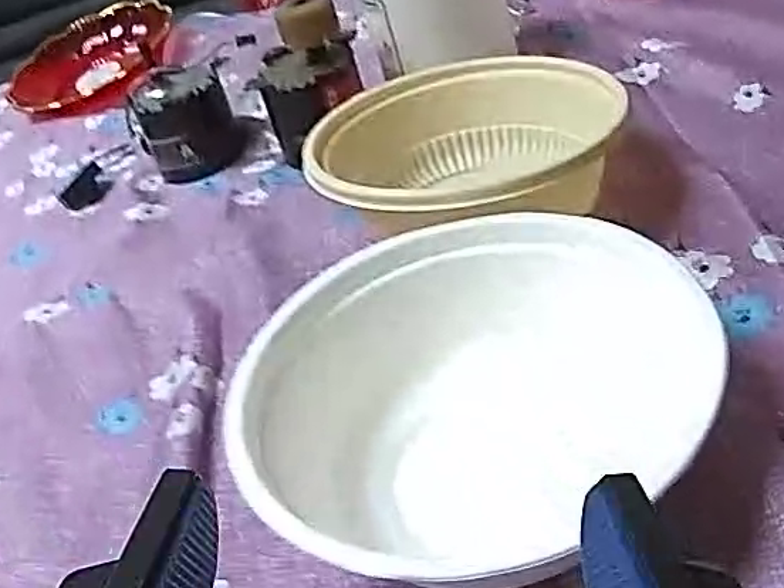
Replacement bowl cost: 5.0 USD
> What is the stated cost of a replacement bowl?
5.0 USD
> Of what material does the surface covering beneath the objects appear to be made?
It appears to be made of woven fabric.
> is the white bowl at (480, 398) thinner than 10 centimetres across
nope
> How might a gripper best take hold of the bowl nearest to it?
Gently pinch its rim.
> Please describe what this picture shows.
The picture shows several bowls and containers standing on a flower-patterned cloth, with the two jaws of a gripper visible at the bottom edge.
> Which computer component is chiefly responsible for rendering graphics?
The graphics processing unit (GPU)
